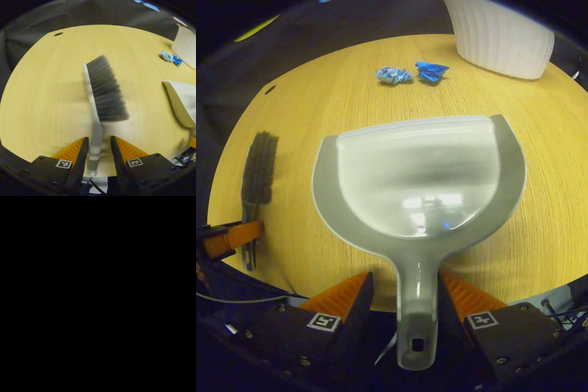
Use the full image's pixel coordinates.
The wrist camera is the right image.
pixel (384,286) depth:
15.5 centimetres
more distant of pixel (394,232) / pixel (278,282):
pixel (278,282)
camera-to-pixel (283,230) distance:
20.8 centimetres
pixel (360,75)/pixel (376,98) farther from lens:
pixel (360,75)
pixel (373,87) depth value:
23.3 centimetres
